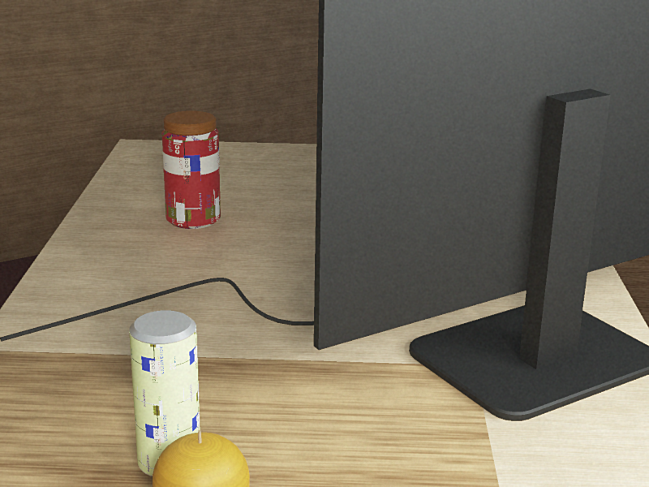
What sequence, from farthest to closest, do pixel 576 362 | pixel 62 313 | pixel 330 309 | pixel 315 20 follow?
pixel 315 20
pixel 62 313
pixel 576 362
pixel 330 309

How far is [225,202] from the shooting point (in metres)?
1.451

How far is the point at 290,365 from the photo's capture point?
1029 millimetres

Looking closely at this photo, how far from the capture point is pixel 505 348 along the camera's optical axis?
3.445 feet

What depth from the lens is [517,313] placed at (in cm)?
112.4

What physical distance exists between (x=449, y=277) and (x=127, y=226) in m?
0.566

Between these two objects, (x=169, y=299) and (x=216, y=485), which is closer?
(x=216, y=485)

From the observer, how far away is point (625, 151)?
3.322ft

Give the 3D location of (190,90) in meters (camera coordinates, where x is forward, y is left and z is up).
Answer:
(3.664, 0.479, 0.546)

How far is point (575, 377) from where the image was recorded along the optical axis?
998 mm

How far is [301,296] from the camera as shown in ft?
3.859

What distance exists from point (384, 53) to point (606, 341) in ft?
1.423

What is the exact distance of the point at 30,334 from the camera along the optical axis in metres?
1.080

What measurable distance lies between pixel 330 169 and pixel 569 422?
336 millimetres

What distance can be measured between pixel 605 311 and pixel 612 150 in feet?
0.755

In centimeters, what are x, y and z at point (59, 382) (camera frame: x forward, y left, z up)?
(99.1, 25.6, -13.4)

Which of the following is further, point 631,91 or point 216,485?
point 631,91

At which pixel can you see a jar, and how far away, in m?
[191,169], 1.319 m
